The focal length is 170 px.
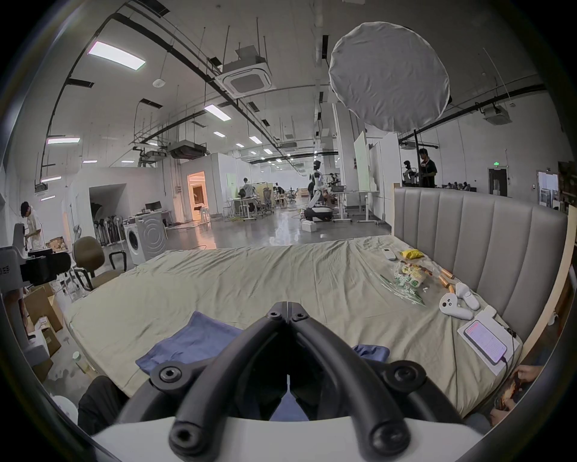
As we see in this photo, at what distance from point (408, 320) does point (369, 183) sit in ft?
12.068

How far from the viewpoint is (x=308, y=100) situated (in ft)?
19.093

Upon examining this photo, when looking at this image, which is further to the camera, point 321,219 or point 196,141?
point 196,141

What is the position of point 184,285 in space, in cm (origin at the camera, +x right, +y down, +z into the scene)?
(-50.6, 26.4, 70.3)

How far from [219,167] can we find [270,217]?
3.381m

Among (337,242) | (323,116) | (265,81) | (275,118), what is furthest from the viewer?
(275,118)

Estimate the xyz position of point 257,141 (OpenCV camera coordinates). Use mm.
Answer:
(-1468, -4169, 7161)

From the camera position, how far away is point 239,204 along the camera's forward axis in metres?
6.712

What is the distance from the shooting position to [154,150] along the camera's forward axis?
5553mm

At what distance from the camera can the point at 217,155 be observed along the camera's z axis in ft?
21.862

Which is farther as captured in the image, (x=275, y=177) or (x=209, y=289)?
(x=275, y=177)

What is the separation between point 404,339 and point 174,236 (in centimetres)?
576.2

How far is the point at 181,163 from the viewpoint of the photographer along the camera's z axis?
22.034ft

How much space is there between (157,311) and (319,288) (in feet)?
2.159

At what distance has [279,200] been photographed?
24.051ft

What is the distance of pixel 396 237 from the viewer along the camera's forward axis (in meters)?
1.031

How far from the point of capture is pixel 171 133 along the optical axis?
5655mm

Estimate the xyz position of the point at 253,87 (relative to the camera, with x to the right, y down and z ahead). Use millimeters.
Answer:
(-754, -3067, 2764)

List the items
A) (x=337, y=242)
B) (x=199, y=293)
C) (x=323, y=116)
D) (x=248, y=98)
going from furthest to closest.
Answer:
(x=323, y=116), (x=248, y=98), (x=337, y=242), (x=199, y=293)

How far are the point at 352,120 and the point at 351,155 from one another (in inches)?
56.84

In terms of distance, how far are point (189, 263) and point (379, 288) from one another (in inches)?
42.82

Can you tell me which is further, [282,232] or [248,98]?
[248,98]

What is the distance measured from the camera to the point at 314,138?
718.6 centimetres
